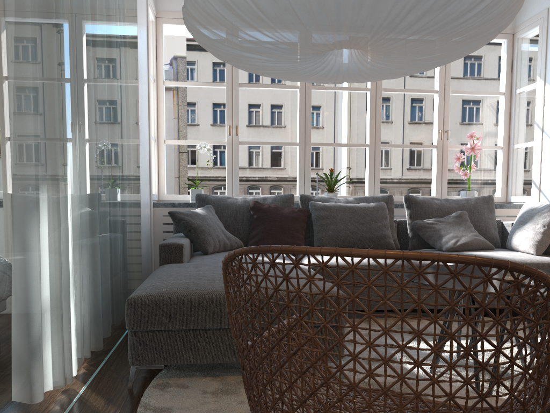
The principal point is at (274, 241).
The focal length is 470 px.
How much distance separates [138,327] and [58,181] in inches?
26.7

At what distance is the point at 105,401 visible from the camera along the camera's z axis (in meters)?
1.92

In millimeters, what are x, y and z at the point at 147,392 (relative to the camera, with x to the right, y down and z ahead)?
(-530, 628, 1982)

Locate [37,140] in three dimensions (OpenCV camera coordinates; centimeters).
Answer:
(-77, -33, 154)

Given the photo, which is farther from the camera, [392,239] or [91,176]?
[392,239]

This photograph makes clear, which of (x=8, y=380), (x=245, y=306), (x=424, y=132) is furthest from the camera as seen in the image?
(x=424, y=132)

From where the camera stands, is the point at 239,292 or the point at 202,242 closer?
the point at 239,292

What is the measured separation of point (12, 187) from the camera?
53.3 inches

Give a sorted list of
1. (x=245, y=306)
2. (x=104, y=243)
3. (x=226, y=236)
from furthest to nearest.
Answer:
(x=226, y=236), (x=104, y=243), (x=245, y=306)

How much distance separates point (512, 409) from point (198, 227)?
278 cm

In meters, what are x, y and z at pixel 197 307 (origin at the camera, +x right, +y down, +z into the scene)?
(-0.33, 0.28, 2.03)

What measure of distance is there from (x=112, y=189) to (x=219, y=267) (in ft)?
2.38

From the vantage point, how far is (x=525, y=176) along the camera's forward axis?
148 ft

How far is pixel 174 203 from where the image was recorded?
413 centimetres

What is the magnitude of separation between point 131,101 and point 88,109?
3.52 feet

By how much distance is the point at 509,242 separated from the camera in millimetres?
3762

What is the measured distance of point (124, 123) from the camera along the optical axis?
293 cm

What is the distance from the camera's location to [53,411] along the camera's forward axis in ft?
5.51

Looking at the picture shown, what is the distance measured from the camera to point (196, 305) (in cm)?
203

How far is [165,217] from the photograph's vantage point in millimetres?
4135

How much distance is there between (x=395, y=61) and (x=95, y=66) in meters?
1.41

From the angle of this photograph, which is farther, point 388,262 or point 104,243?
point 388,262

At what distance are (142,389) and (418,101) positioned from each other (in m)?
54.2
